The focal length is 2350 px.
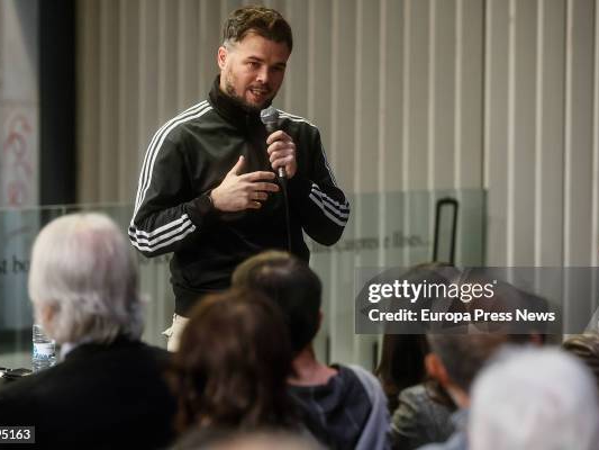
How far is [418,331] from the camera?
5622 millimetres

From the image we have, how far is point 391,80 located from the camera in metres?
11.8

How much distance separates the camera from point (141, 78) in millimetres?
13239

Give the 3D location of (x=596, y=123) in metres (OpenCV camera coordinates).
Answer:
(1.35, -0.46, 10.69)

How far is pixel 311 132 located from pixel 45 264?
2.34 metres

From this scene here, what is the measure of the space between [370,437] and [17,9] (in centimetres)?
907

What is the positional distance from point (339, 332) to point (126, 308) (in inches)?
275

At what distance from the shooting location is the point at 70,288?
4446 millimetres

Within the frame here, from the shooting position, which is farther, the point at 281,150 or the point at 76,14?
the point at 76,14

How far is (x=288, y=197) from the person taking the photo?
20.9ft

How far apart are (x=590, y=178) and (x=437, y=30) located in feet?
4.17

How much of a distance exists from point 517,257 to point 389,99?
1.14m

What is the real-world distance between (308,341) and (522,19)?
6.54 metres

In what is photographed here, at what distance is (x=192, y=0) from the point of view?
507 inches

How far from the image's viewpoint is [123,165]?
44.1 ft

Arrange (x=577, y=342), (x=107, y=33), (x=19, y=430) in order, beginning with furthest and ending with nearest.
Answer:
(x=107, y=33) > (x=577, y=342) > (x=19, y=430)

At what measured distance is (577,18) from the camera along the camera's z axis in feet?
35.4

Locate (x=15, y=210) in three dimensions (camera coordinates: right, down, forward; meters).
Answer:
(-1.36, -0.07, 11.21)

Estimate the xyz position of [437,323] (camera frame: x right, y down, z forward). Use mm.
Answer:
(318, 227, 5419)

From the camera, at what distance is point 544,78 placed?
35.9ft

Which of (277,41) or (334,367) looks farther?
(277,41)

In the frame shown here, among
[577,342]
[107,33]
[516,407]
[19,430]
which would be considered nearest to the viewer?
[516,407]
